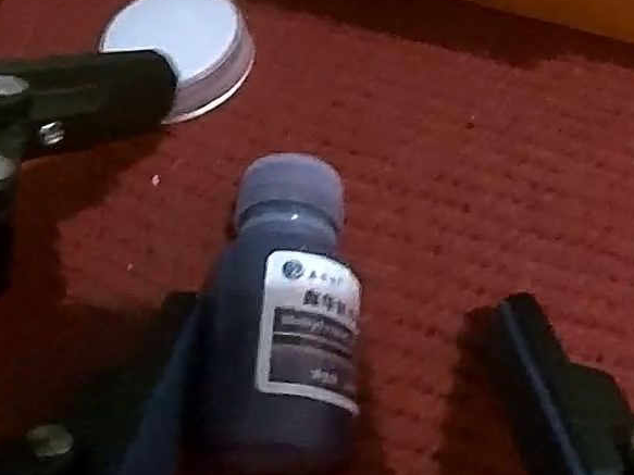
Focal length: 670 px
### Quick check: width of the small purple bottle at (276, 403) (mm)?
25 mm

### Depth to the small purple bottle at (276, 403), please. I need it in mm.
96 mm

